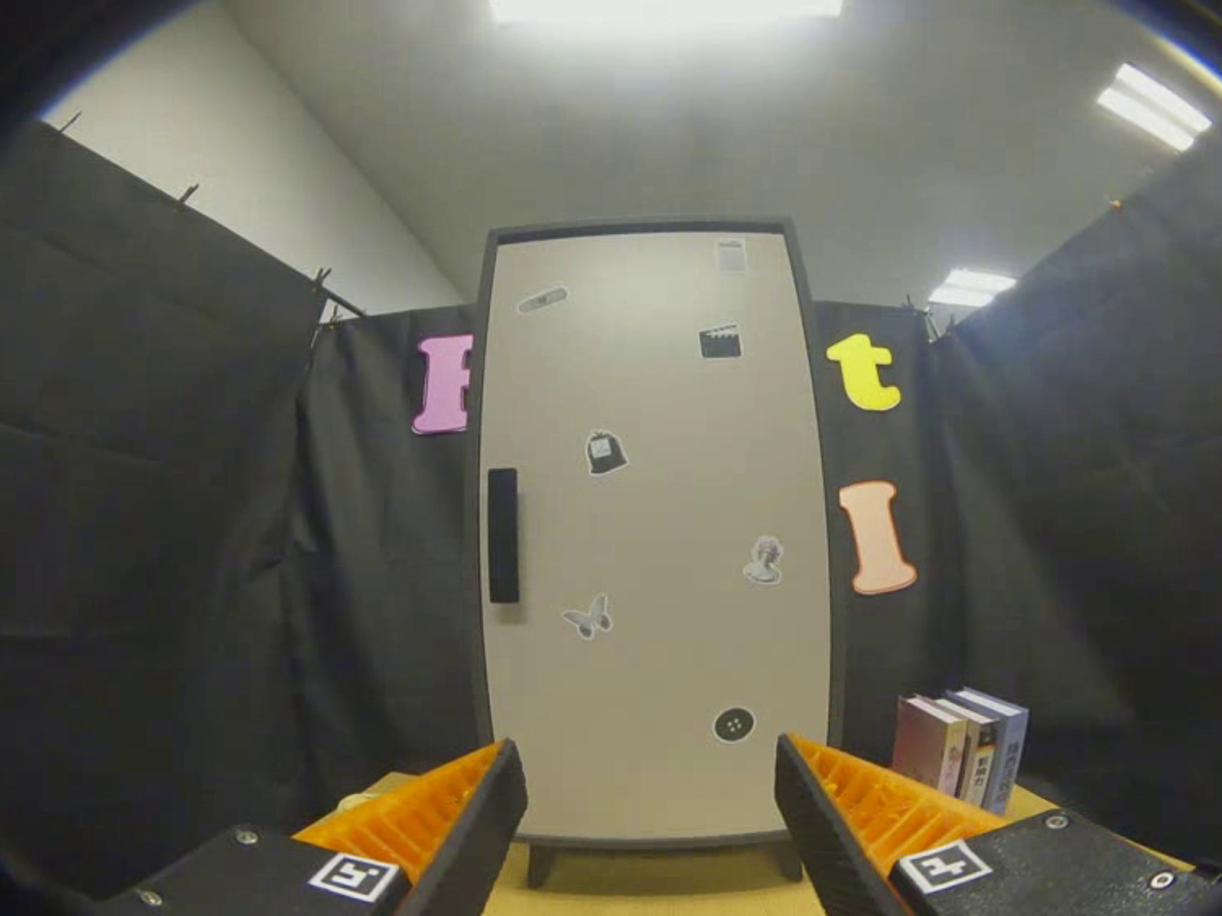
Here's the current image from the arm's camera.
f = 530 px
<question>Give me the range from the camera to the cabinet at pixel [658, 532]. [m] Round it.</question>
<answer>0.51</answer>
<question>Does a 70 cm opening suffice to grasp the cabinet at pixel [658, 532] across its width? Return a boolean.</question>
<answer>True</answer>
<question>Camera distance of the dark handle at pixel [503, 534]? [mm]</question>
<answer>497</answer>
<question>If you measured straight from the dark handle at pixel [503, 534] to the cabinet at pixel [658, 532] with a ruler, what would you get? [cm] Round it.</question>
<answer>15</answer>
